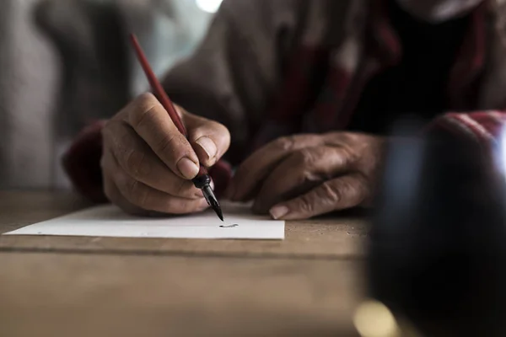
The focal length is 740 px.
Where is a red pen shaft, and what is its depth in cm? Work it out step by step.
Location: (177, 121)
Edge pixels: (131, 34), (223, 219)
Size in the image = √((223 - 131)² + (219 - 34)²) = 207 px
Actual size ≈ 15.5 cm
Depth = focal length · actual size / size in the image = 740 · 15.5 / 207 = 55.4 cm
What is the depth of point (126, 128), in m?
0.573
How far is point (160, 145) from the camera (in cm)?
53.0
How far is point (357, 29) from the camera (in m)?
0.797
